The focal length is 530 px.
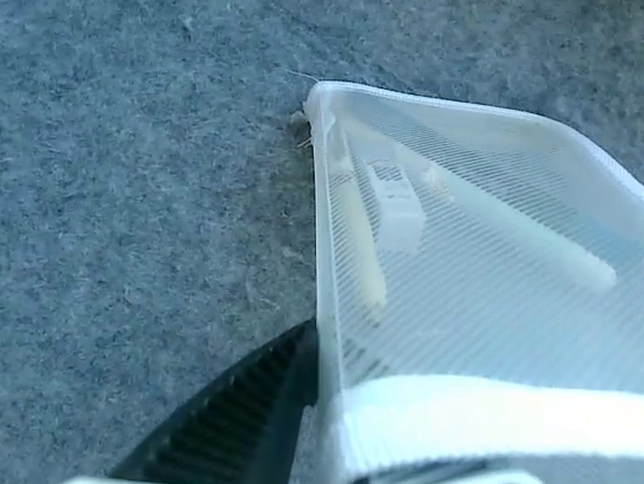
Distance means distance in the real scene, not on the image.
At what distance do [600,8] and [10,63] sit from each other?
31.0 centimetres

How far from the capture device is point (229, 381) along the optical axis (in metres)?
0.110

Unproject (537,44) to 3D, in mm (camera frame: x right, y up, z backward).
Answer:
(117, 108, -292)

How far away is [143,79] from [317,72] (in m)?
0.086

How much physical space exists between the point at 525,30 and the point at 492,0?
24 mm

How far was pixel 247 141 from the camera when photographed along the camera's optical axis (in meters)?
0.268

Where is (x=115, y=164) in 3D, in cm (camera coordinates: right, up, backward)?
(-9.9, 3.7, -25.9)

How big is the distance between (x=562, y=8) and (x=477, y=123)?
9.4 cm

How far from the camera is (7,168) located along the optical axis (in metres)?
0.254

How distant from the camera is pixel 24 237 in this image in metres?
0.251

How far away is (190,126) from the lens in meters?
0.266

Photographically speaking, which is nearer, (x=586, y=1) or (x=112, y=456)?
(x=112, y=456)

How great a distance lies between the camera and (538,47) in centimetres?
29.2

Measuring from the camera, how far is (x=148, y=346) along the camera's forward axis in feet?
0.823

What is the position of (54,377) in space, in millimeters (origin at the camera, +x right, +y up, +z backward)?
(-121, -61, -245)

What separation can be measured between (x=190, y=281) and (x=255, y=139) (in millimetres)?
77

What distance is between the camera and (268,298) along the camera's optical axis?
259mm

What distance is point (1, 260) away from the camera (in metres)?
0.249

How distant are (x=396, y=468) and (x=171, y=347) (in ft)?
0.610
